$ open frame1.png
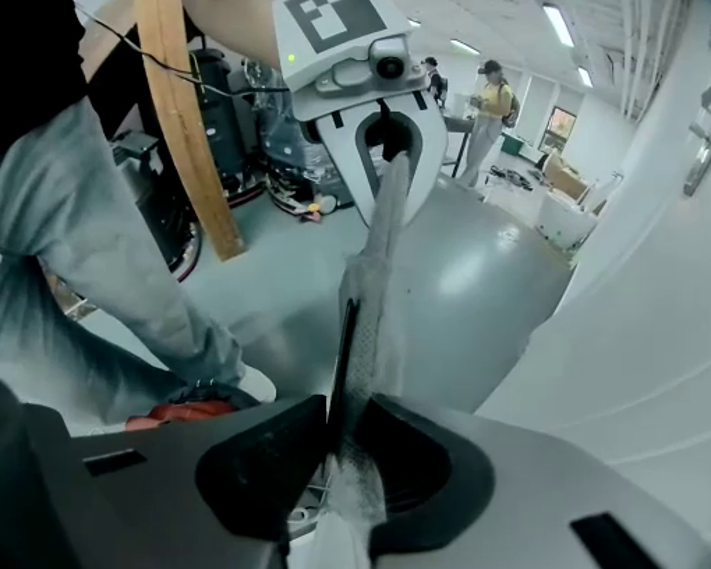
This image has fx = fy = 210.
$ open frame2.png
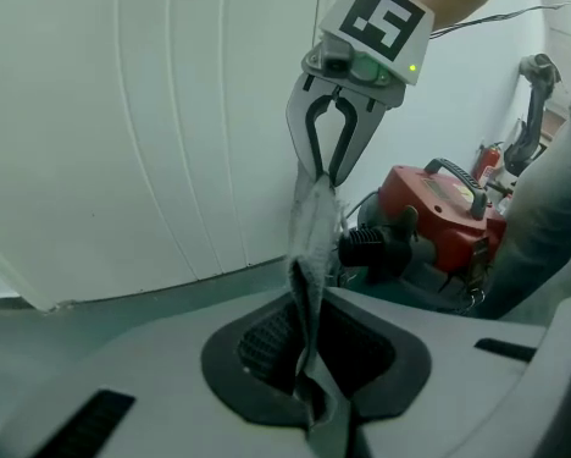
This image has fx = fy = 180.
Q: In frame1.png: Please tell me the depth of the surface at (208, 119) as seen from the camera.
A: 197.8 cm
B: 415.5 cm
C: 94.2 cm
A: C: 94.2 cm
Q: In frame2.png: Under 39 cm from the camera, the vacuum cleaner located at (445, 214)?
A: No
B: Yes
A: B: Yes
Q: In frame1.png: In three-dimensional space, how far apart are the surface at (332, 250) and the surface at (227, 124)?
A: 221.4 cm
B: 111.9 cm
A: B: 111.9 cm
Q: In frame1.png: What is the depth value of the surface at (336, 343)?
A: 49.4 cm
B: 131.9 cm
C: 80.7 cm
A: C: 80.7 cm
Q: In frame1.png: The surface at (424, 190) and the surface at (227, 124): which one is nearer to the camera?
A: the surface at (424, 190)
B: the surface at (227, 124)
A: A: the surface at (424, 190)
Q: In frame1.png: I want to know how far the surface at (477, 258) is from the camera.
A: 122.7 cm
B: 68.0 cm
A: A: 122.7 cm
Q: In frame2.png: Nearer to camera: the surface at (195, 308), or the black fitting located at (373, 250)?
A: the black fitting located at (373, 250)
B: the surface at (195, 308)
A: A: the black fitting located at (373, 250)
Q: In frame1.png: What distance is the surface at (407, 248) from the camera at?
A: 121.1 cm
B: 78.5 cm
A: A: 121.1 cm
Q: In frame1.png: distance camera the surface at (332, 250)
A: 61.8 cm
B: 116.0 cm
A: B: 116.0 cm
